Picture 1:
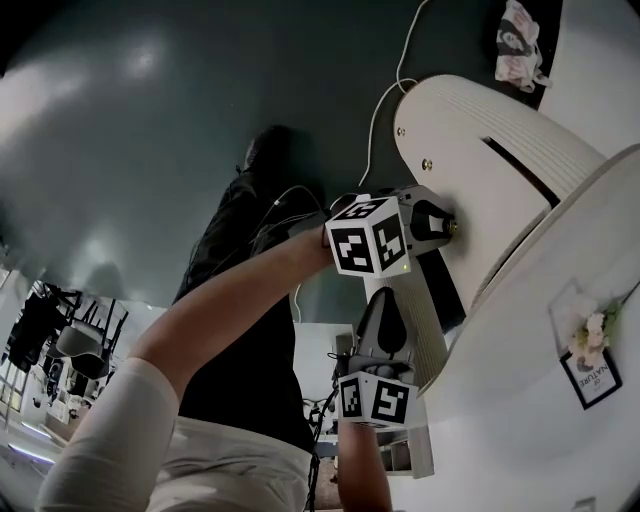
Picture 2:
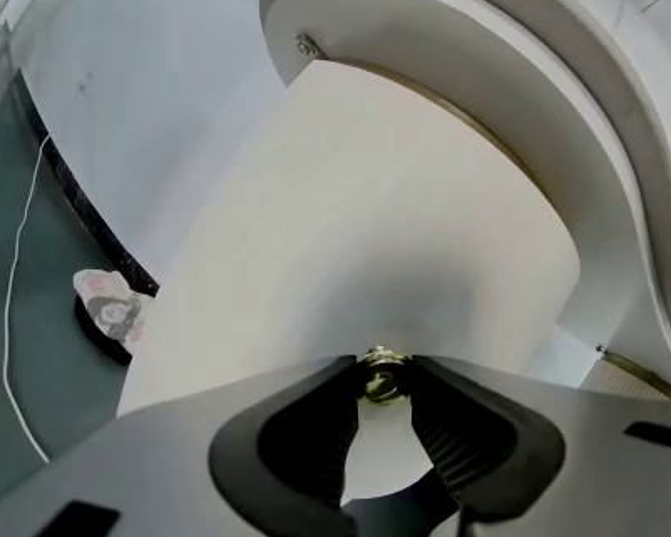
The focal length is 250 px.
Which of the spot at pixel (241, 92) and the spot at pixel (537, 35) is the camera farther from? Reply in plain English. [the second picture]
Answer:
The spot at pixel (241, 92) is more distant.
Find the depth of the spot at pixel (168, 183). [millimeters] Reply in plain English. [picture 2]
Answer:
Close to 743 millimetres.
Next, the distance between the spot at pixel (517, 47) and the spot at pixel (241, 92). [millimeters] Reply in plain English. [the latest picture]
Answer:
They're about 843 millimetres apart.
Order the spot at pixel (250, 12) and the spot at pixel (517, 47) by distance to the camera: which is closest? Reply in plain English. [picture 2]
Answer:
The spot at pixel (517, 47) is closer to the camera.
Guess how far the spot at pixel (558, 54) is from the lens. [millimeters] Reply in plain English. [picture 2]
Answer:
Close to 57 millimetres.
